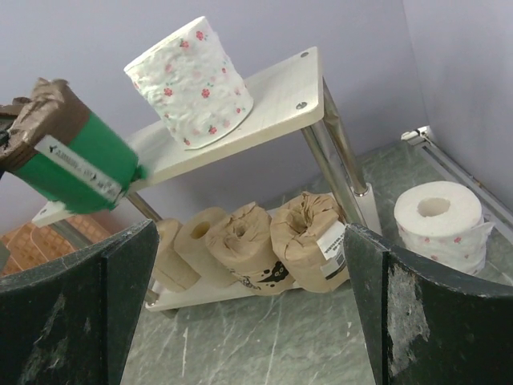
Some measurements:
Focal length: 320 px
The off-center distance of the white roll near [442, 226] from the gripper centerline is 9.6 inches right.
Judging by eye, the white roll near [442, 226] is 16.5 inches from the camera.
